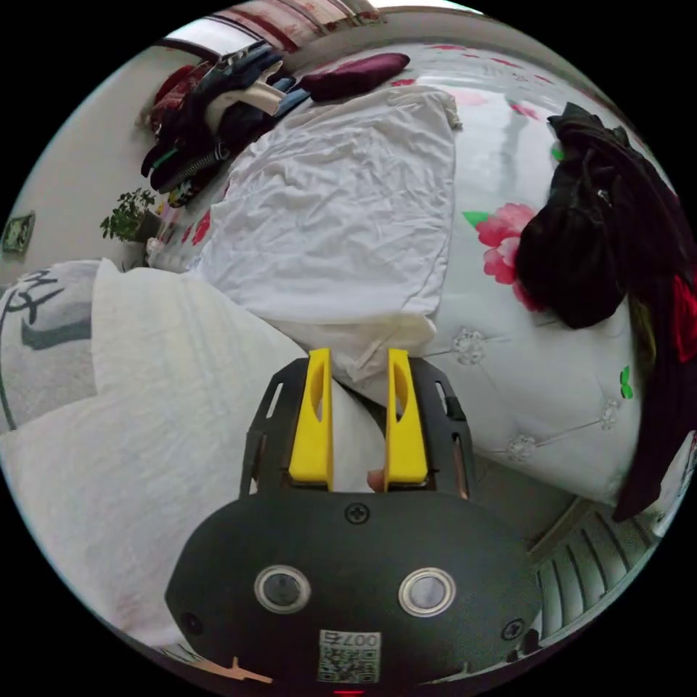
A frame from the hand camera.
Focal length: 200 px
(1) What depth does the camera see pixel (497,242) at?
Options: 0.094m | 0.196m | 0.411m
Solution: 0.196m
(2) distance camera pixel (295,205)
Options: 0.708m | 1.529m | 0.328m | 0.152m
Solution: 0.328m
(3) So how far away from us is pixel (210,221) in this picture?
Options: 0.516m | 0.236m | 0.049m | 0.108m
Solution: 0.516m
(4) Not the pixel distance, the real one: how far is pixel (497,242) from pixel (295,205)?
Options: 0.195m | 0.108m | 0.641m | 0.354m
Solution: 0.354m
(5) need distance pixel (351,303) to pixel (500,242)
Options: 0.212m | 0.102m | 0.444m | 0.049m
Solution: 0.212m
(6) Quick check: how far is pixel (454,238) from pixel (475,282)?
Options: 0.042m | 0.067m
Solution: 0.067m
